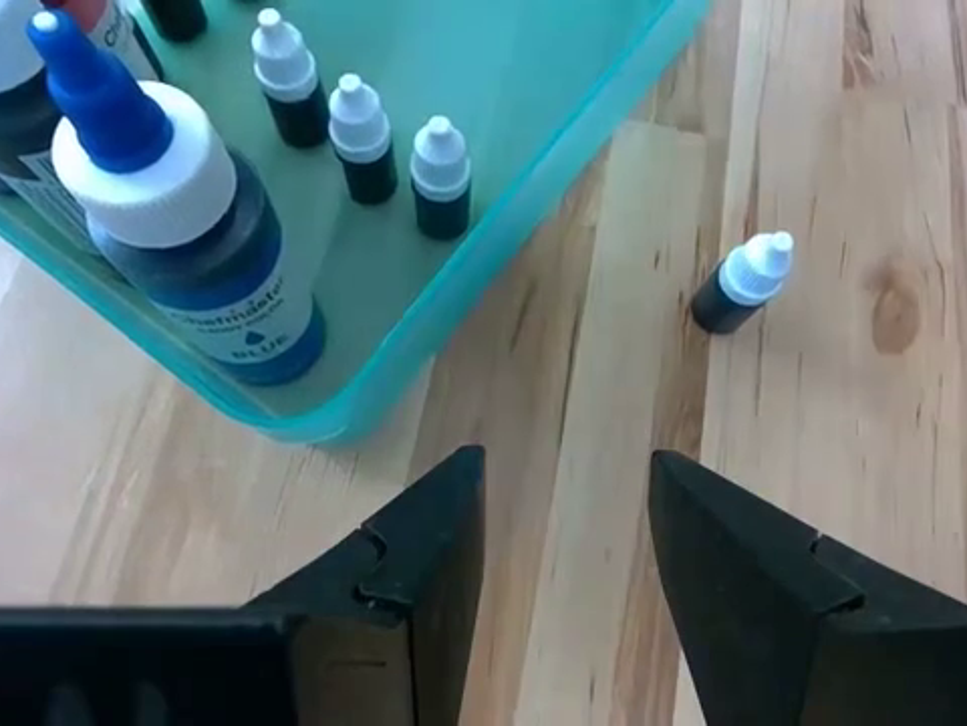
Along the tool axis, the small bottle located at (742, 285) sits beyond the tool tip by 9 cm.
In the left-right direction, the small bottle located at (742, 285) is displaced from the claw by 6 cm right.
